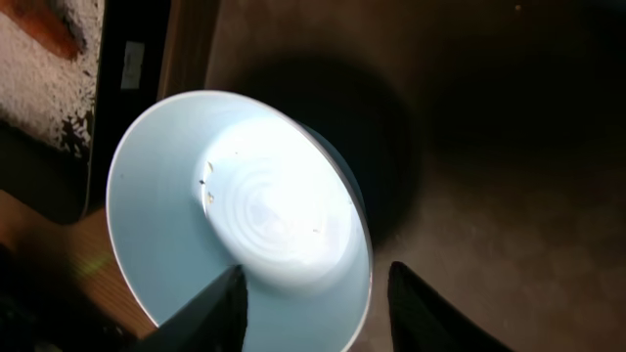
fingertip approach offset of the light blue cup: 58 millimetres
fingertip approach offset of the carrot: 116 millimetres
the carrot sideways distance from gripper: 149 millimetres to the left
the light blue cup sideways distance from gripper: 71 millimetres to the left
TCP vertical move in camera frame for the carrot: up
